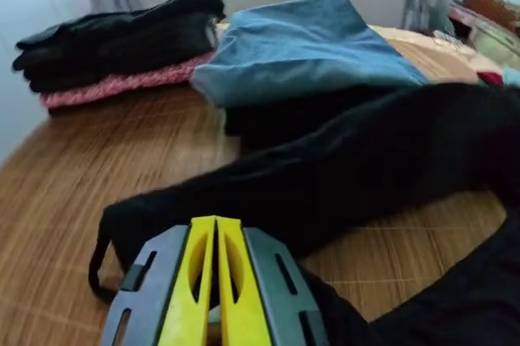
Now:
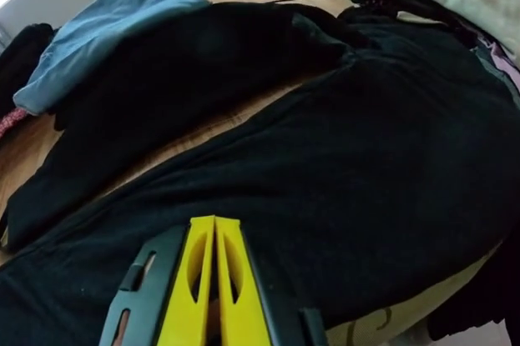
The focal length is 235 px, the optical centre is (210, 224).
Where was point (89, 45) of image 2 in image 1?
[317, 65]
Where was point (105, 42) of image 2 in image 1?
[339, 74]
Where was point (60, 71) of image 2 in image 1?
[273, 74]
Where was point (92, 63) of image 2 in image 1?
[314, 88]
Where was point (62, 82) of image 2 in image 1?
[270, 87]
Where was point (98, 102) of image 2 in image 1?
[305, 136]
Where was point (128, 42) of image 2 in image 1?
[359, 89]
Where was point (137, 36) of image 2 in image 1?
[370, 88]
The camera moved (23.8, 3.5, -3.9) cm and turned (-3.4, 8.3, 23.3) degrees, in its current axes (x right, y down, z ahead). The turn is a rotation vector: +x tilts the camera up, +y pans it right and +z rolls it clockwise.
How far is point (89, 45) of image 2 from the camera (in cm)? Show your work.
Match in image 1: (317, 65)
Lens distortion: too large to triangulate
Depth by eye ~ 33.0 cm
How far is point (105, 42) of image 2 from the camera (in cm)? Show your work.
Match in image 1: (339, 74)
Lens distortion: too large to triangulate
Depth by eye ~ 32.6 cm
